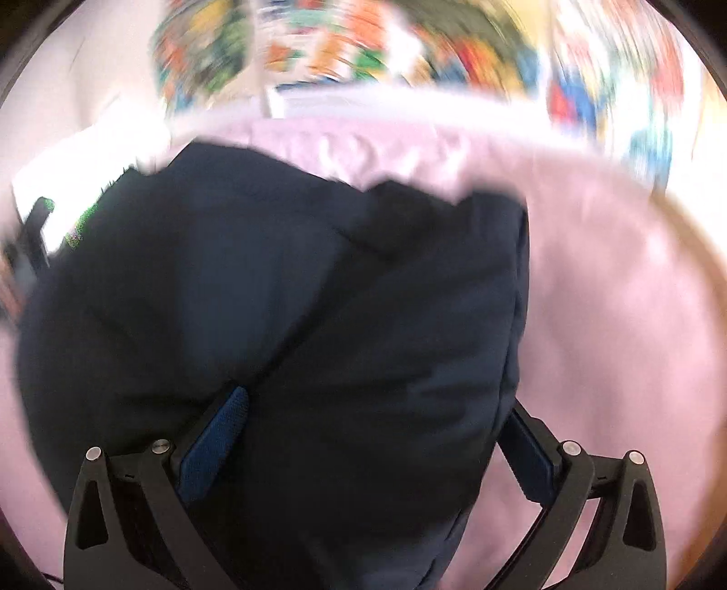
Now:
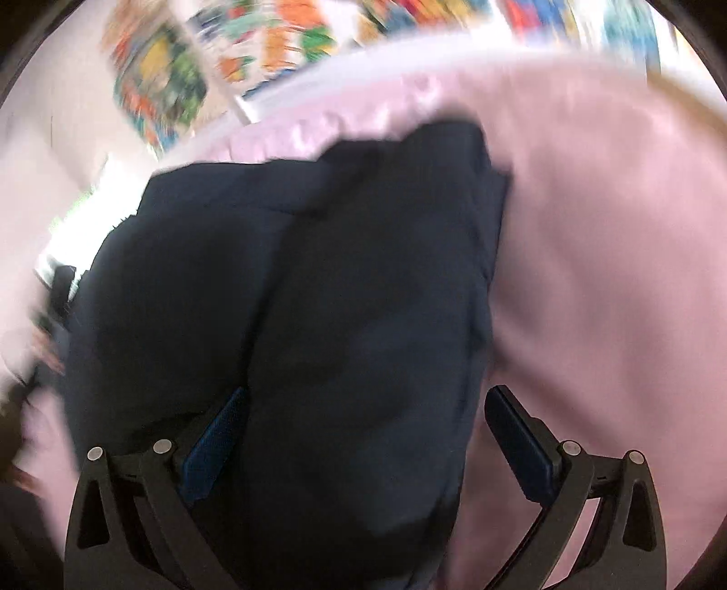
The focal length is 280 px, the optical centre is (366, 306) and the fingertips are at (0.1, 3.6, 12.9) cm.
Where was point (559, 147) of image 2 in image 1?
[571, 246]
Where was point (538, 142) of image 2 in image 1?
[552, 235]
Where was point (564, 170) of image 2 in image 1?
[571, 268]
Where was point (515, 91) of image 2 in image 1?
[536, 176]
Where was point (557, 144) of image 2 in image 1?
[569, 242]
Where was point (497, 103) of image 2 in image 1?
[520, 184]
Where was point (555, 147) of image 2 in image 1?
[567, 244]
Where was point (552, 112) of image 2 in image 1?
[569, 210]
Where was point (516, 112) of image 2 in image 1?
[536, 198]
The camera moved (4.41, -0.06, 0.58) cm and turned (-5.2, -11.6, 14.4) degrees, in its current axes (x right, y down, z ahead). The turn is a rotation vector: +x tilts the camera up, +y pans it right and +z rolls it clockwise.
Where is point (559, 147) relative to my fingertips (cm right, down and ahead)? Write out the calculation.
Match in image 1: (571, 246)
Lens distortion: large, but it has little effect on this depth
Corrected for the turn = (571, 246) rotated by (5.2, 11.6, -14.4) degrees = (653, 135)
Disparity in x = 653 - 559 = 94 px
Pixels from centre = 653 - 366 = 287 px
Depth = (focal length * move right - pixels from centre * move ahead) / disparity = (280 * 4.41 - 287 * 0.58) / 94 = (1234.8 - 166.46) / 94 = 1068.34 / 94 = 11.4 cm
Right of the camera: about 11.3 cm
Down from the camera: about -9.3 cm
Offset = (right, down, depth) - fingertips = (11.3, -9.3, 11.4) - (0.1, 3.6, 12.9) = (11.2, -12.9, -1.5) cm
Is that point where the fingertips would close? no
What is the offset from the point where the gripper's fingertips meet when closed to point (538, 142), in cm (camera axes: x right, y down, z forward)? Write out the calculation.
Match in image 1: (552, 235)
Lens distortion: large, but it has little effect on this depth
Corrected for the turn = (552, 235) rotated by (5.2, 11.6, -14.4) degrees = (623, 130)
Disparity in x = 623 - 538 = 85 px
Pixels from centre = 623 - 366 = 257 px
Depth = (focal length * move right - pixels from centre * move ahead) / disparity = (280 * 4.41 - 257 * 0.58) / 85 = (1234.8 - 149.06) / 85 = 1085.74 / 85 = 12.8 cm
Right of the camera: about 10.8 cm
Down from the camera: about -10.3 cm
Offset = (right, down, depth) - fingertips = (10.8, -10.3, 12.8) - (0.1, 3.6, 12.9) = (10.7, -13.9, -0.1) cm
Is that point where the fingertips would close? no
